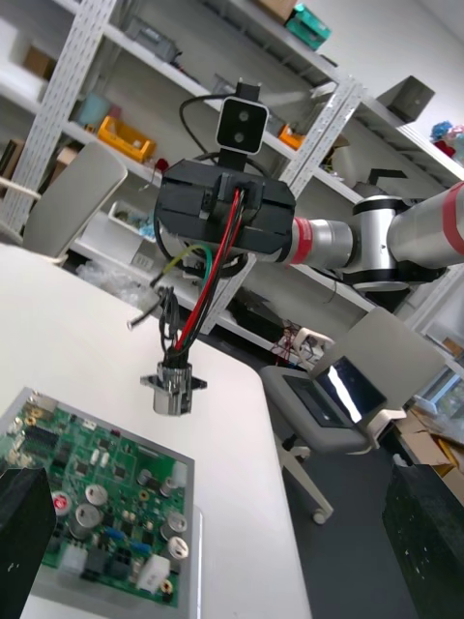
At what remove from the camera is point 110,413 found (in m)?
0.627

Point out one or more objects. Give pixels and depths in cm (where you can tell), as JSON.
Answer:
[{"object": "socket", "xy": [174, 389]}, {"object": "board", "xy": [96, 503], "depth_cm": 30.0}]

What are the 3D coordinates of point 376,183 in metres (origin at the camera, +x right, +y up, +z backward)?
(1.131, 0.958, -2.889)

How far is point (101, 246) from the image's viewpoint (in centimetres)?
282.4

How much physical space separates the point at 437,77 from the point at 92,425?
10.820 feet

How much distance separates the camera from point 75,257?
9.392 ft

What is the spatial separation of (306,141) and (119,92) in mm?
1379

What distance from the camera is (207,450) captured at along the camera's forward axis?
677mm

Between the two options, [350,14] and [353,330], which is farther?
[350,14]

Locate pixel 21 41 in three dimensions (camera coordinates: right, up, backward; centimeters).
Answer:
(-129.9, 167.9, -235.4)

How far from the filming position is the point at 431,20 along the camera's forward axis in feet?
8.326

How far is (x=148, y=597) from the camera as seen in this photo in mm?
268

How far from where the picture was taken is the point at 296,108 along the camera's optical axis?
2.757 metres

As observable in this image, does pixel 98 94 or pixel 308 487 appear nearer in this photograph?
pixel 308 487

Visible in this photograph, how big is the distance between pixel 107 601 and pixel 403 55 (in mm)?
3312

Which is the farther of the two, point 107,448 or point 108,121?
point 108,121

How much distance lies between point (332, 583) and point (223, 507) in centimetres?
128.5

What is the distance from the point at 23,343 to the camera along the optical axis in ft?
2.130
